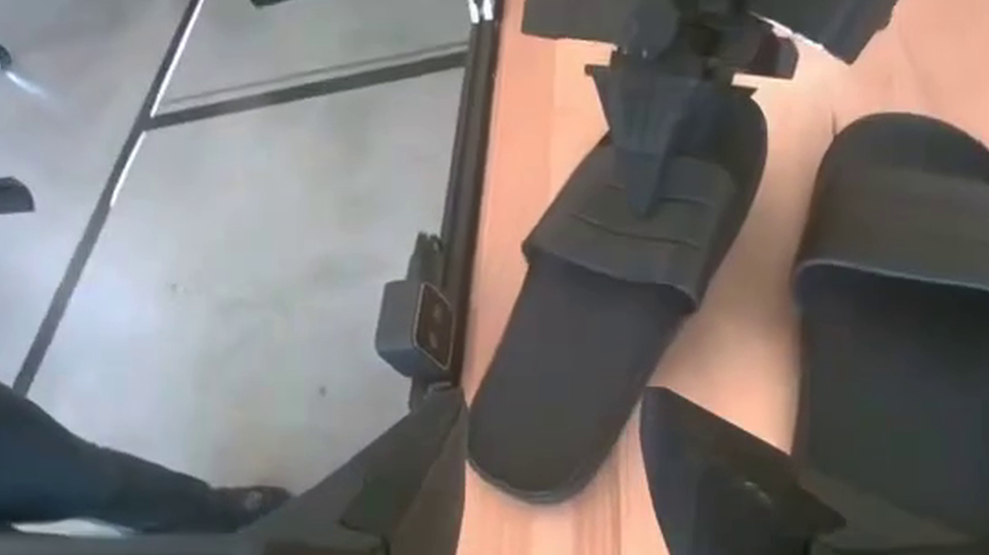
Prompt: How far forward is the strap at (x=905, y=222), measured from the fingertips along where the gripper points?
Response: Roughly 17.7 centimetres.

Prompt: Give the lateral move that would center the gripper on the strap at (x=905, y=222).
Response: Close to 17.5 centimetres to the right.

